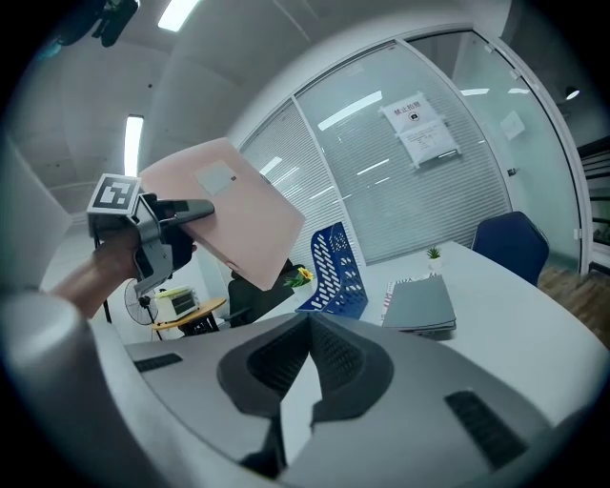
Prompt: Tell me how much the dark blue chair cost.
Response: Can't tell from the photo

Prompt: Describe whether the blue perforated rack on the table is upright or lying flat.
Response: Standing upright

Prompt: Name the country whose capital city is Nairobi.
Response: Nairobi is the capital of Kenya.

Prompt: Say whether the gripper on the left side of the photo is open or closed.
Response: It is closed on the edge of a flat pink object.

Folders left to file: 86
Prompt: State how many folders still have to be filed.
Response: 86 folders

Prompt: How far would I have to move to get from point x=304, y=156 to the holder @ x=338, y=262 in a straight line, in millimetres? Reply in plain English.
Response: It's about 1007 millimetres.

